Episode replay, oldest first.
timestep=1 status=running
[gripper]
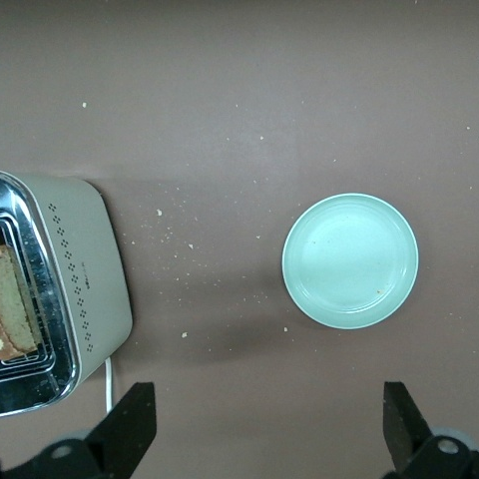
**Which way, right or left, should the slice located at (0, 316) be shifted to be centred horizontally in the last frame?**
right

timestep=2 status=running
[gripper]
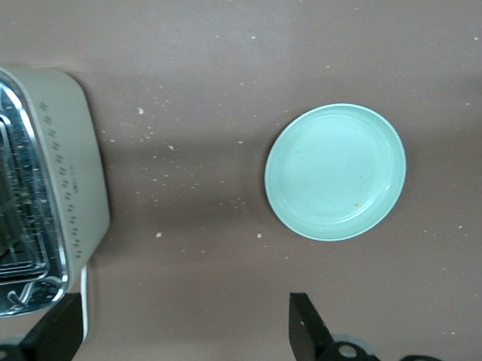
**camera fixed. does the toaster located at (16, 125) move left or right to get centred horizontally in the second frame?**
right

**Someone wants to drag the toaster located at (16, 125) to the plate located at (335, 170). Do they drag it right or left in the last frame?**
right

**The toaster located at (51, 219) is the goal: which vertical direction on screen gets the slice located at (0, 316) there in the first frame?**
up

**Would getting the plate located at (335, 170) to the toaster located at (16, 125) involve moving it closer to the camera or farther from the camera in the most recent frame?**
closer

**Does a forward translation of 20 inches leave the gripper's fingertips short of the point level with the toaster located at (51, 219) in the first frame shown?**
no

